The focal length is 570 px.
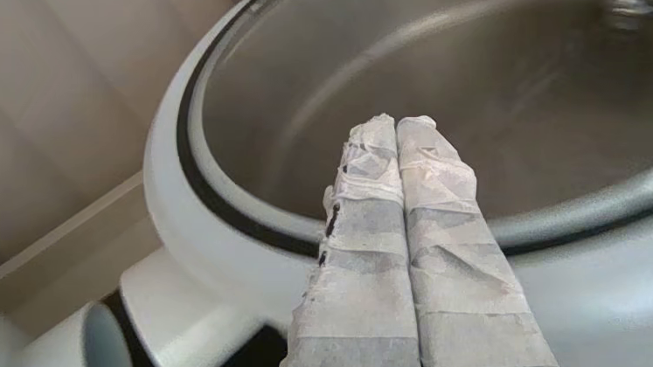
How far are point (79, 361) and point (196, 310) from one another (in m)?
0.057

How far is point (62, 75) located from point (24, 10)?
0.162ft

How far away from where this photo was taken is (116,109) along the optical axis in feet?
1.427

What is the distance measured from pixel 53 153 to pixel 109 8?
0.383 ft

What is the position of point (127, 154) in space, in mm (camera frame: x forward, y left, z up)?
(457, 158, 24)

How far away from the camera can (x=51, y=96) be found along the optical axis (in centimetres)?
40.6

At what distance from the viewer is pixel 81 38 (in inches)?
15.58

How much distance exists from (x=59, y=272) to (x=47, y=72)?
165mm

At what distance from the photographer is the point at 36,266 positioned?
45.5cm

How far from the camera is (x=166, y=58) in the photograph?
0.435 metres

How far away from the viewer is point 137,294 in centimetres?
24.8

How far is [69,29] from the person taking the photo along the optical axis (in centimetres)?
38.9

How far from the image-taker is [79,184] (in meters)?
0.451

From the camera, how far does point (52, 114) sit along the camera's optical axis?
0.413 m

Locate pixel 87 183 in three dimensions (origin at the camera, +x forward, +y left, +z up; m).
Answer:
(0.453, 0.187, 0.001)

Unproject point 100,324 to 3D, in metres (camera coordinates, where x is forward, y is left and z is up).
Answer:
(0.266, 0.103, -0.065)
